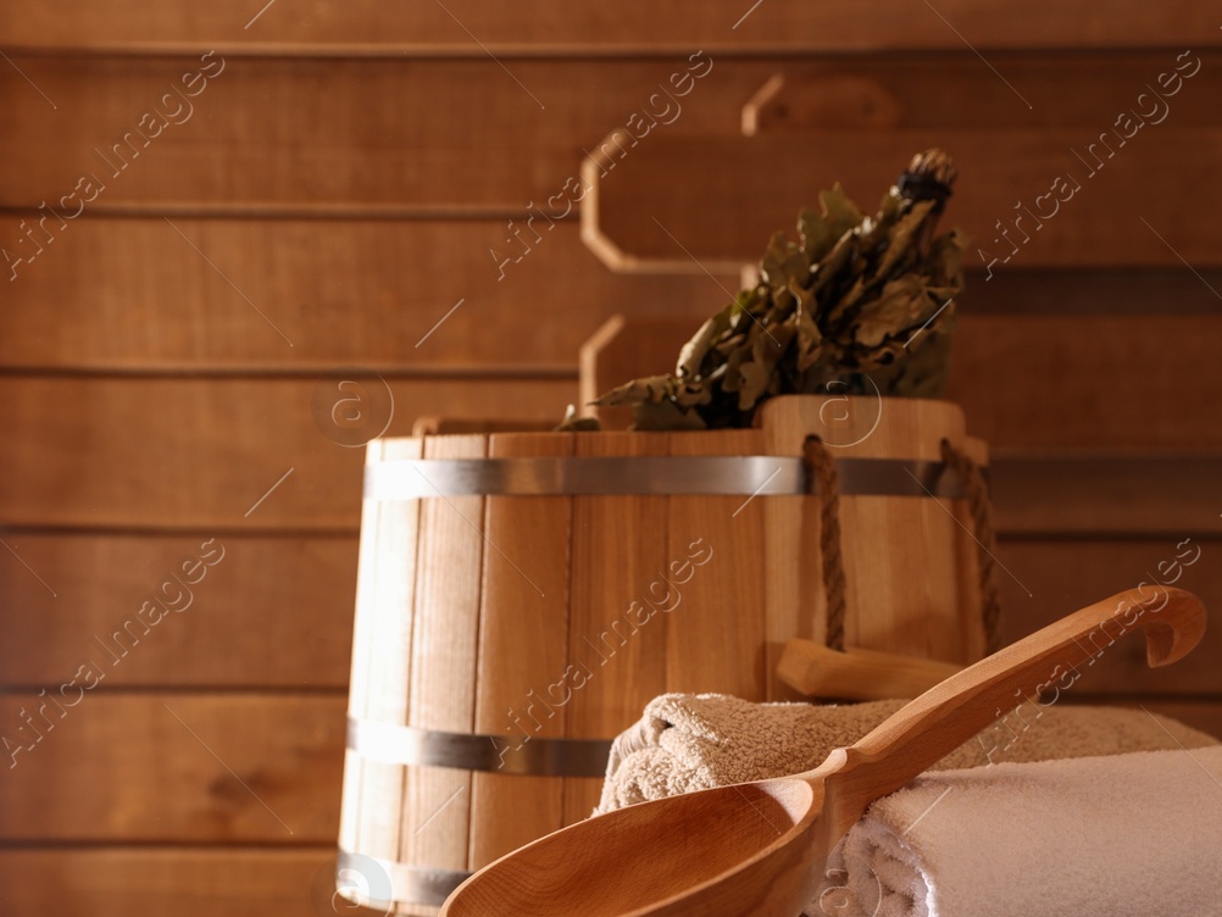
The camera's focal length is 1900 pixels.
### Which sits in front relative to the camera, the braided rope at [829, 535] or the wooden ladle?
the wooden ladle

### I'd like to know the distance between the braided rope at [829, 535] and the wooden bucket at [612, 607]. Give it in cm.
12 centimeters

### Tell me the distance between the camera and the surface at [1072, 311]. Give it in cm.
136 centimeters

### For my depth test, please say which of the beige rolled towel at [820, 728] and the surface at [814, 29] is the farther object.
the surface at [814, 29]

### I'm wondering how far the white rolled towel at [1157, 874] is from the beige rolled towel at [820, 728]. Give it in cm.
16 centimeters

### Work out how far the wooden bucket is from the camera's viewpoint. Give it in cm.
90 centimeters

